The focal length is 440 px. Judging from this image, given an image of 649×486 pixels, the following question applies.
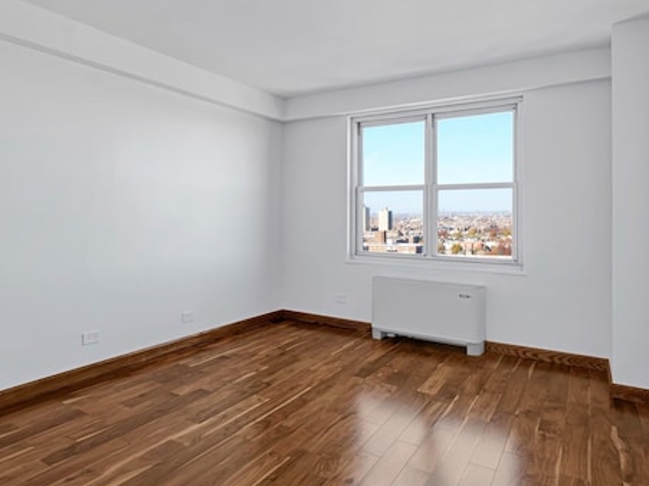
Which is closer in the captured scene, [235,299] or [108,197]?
[108,197]

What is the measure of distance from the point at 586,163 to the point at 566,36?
43.2 inches

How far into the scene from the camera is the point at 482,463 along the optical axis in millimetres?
2431

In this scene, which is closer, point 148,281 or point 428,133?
point 148,281

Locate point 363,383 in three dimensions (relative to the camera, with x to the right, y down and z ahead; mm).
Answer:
(301, 1117, 3583)

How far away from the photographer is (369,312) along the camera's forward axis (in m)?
5.23

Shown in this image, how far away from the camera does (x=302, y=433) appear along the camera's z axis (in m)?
2.71

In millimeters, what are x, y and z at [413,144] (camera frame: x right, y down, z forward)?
(1008, -1130, 5137)

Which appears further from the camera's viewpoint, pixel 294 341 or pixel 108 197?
pixel 294 341

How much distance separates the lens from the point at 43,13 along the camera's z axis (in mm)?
3019

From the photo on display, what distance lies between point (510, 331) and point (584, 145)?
1832mm

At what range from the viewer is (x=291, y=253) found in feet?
18.8

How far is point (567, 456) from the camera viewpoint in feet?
8.31

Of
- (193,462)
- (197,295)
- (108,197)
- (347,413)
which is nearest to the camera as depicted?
(193,462)

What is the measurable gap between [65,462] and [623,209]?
3977 mm

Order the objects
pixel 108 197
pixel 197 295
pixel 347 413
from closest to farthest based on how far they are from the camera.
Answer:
1. pixel 347 413
2. pixel 108 197
3. pixel 197 295

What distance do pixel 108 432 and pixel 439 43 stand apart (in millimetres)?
3815

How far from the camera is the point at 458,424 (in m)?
2.88

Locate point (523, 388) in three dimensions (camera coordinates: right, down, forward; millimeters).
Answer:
(1523, 1127, 3556)

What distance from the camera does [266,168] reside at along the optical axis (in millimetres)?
5547

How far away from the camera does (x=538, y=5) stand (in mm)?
3118

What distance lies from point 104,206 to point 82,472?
2.14 meters

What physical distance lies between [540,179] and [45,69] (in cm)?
430
